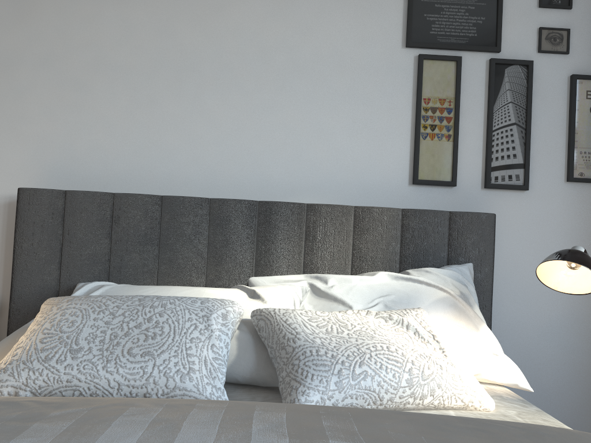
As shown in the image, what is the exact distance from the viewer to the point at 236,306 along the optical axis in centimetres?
132

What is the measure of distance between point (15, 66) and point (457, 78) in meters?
1.69

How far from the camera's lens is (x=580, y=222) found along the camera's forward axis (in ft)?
6.46

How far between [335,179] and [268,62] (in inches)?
20.5

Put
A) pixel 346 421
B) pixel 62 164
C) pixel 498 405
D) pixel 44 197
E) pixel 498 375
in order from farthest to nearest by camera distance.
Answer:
pixel 62 164, pixel 44 197, pixel 498 375, pixel 498 405, pixel 346 421

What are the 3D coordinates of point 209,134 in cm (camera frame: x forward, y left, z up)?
(196, 33, 37)

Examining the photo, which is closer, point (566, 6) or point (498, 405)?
point (498, 405)

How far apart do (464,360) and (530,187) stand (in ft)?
2.84

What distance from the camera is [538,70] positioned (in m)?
1.99

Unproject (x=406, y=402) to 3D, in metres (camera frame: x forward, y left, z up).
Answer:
(1.13, -0.24, -0.38)

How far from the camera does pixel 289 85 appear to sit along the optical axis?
1970mm

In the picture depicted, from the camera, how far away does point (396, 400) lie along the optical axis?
112 cm

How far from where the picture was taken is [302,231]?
179 centimetres

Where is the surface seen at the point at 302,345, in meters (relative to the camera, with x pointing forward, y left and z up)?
(1.15, -0.01, -0.26)

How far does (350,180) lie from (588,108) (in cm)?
96

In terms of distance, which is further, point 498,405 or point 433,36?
point 433,36

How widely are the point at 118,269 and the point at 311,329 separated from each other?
87 centimetres

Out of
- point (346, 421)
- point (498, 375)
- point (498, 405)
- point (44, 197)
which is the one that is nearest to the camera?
point (346, 421)

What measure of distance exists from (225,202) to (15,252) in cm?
75

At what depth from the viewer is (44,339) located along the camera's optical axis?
1096 millimetres

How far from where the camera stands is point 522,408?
1241 mm

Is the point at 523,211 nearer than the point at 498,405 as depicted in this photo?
No

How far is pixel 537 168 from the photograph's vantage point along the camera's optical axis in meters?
1.97
